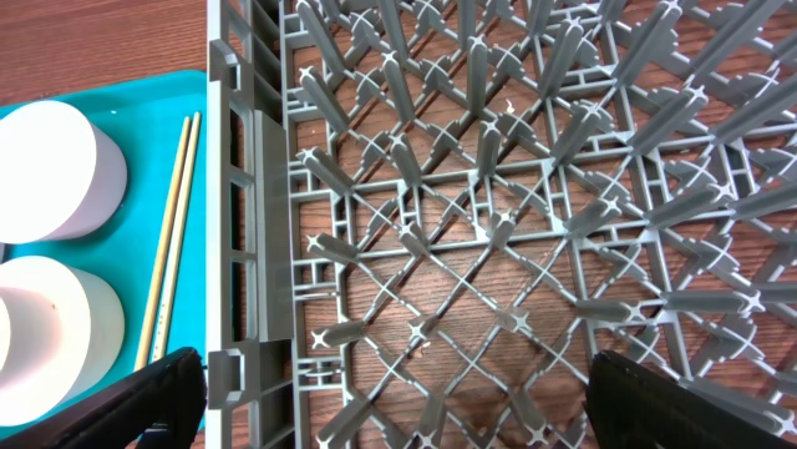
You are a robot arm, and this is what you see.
**Tell me the sideways distance I'd have to cover to line up with the white bowl located at column 62, row 161. (Unit: millimetres) Just the number. Use signs: + is right.**
-266

**Project the fingertip-to-white bowl located at column 62, row 161 vector onto the approach axis: how long is it? (Unit: millimetres) Just the number.**
236

